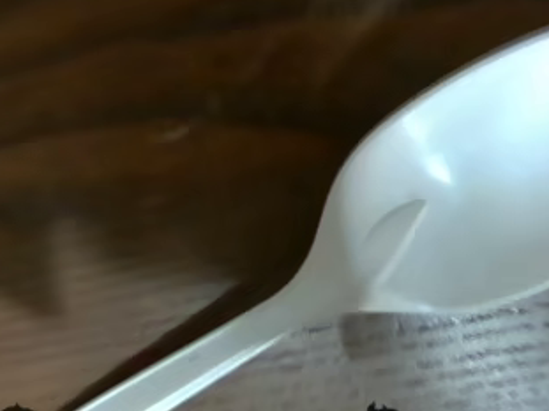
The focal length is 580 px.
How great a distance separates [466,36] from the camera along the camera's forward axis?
0.294ft

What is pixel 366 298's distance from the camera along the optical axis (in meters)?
0.10

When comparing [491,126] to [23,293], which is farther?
[23,293]

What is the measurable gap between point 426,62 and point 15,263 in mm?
79

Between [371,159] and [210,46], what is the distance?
3.0cm

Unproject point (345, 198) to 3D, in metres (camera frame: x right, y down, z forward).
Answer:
(0.010, -0.001, 0.091)

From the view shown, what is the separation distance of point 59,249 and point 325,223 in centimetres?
4.9

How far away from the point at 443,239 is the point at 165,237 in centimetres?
4.6

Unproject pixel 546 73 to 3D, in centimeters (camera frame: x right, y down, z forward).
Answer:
(3.5, -1.7, 8.0)

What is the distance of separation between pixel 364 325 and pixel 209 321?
29 mm

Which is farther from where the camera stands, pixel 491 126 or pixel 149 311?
pixel 149 311

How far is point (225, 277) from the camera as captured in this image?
0.10 metres

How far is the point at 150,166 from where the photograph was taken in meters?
0.10

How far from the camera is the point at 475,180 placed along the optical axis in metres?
0.09

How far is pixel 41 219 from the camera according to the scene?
100 mm

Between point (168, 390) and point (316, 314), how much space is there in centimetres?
3.5

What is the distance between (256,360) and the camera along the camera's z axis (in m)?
0.11

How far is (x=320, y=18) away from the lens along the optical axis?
0.09m

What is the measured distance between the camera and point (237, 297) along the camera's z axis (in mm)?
107

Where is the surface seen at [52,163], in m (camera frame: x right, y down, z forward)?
(-0.039, -0.007, 0.096)
